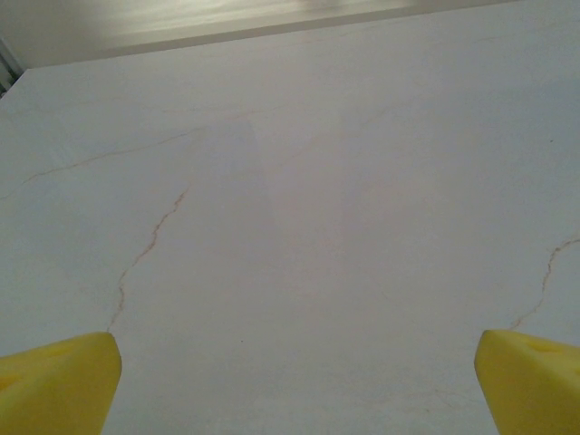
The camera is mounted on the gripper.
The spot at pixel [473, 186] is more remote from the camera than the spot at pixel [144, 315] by 0.030 m.
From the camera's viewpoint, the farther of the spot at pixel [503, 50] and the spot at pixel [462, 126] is the spot at pixel [503, 50].
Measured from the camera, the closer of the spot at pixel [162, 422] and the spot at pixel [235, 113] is the spot at pixel [162, 422].
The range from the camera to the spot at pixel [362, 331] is 0.158 m.
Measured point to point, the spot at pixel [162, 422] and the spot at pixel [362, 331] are 0.091 m apart.
